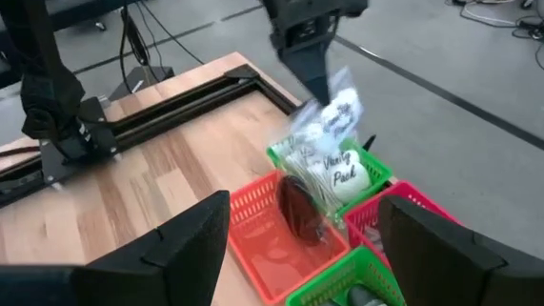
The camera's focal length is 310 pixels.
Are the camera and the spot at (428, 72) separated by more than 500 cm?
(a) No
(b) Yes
(a)
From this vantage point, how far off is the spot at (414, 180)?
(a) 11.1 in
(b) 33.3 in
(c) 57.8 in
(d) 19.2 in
(c)
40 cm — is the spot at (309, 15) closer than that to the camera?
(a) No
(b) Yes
(b)
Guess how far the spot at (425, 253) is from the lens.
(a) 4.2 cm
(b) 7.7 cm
(b)
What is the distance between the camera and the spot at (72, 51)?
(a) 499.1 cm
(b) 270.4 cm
(b)
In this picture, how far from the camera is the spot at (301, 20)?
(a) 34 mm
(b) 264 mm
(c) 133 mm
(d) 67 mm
(b)
